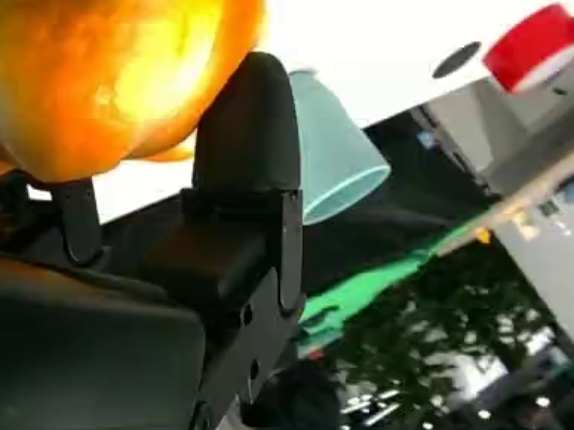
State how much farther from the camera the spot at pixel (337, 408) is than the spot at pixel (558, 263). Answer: It's 0.83m deeper.
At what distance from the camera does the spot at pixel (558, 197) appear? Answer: It's 2.29m away.
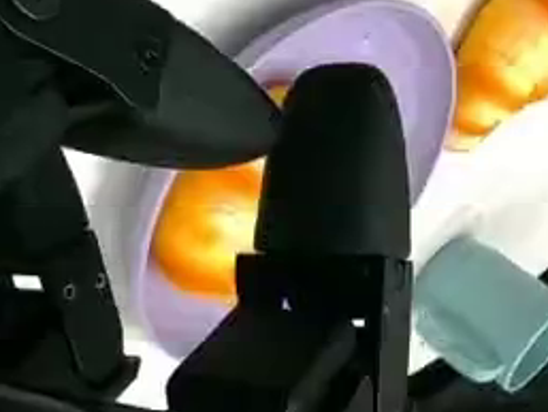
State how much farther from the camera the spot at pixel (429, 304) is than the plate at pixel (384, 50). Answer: It's 0.19m deeper.
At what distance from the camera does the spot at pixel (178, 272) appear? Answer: It's 0.36m away.
